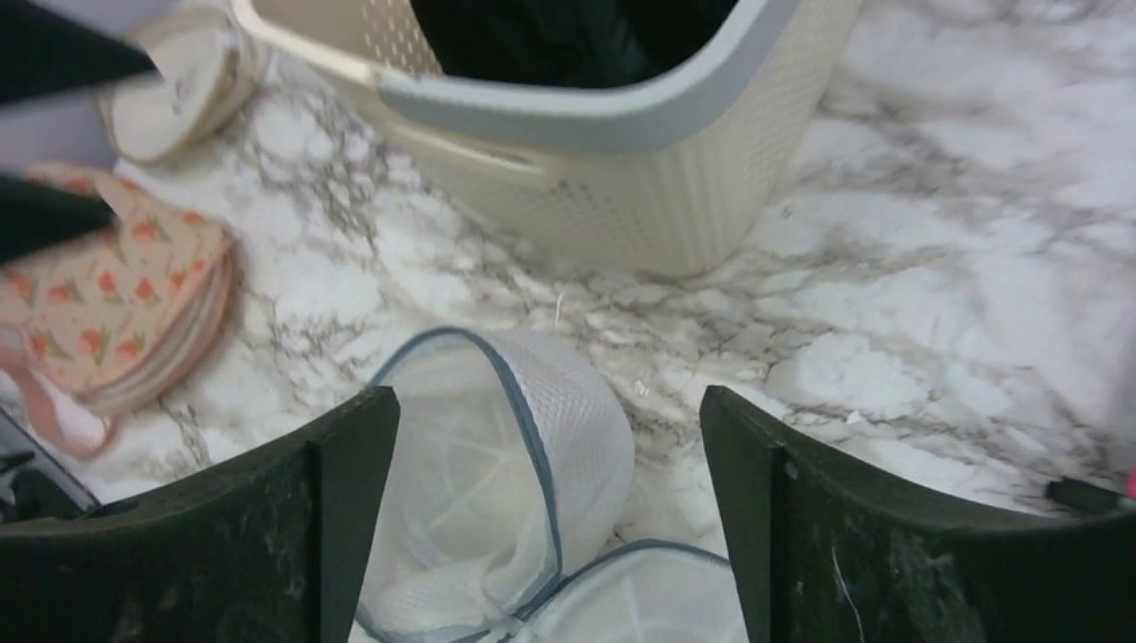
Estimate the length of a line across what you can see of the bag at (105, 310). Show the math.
True span ≈ 24.0 cm
Edge pixels: (65, 450), (141, 190)
Span in pixels = √((141 - 65)² + (450 - 190)²) = 271 px
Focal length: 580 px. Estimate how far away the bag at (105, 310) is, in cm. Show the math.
Depth = focal length · true span / span in pixels = 580 · 24.0 / 271 = 51.4 cm
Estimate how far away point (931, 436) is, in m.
0.307
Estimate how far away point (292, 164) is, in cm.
51.9
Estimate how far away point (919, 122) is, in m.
0.359
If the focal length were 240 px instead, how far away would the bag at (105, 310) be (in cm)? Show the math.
Depth = focal length · true span / span in pixels = 240 · 24.0 / 271 = 21.3 cm
